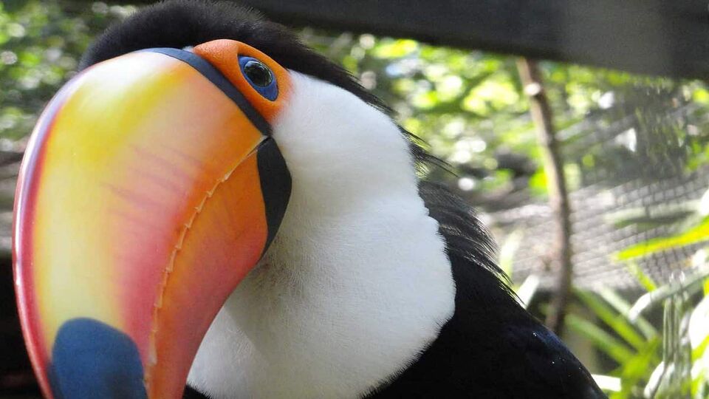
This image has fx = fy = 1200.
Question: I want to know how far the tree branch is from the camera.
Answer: It's 5.1 feet away.

